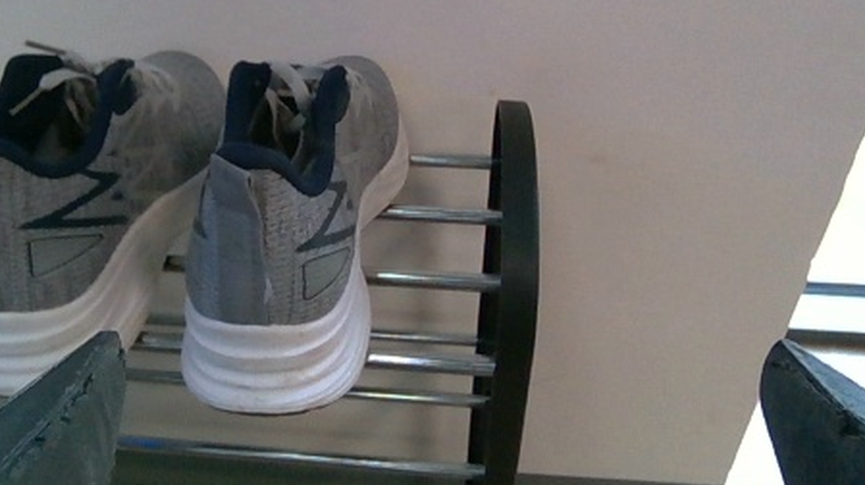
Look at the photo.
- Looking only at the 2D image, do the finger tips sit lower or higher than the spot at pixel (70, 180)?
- Lower
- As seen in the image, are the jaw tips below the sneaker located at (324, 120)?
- Yes
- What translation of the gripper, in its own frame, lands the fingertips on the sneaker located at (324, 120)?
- Left: 3.4 centimetres, down: 7.9 centimetres and forward: 24.2 centimetres
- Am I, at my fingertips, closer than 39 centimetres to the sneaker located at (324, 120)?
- Yes
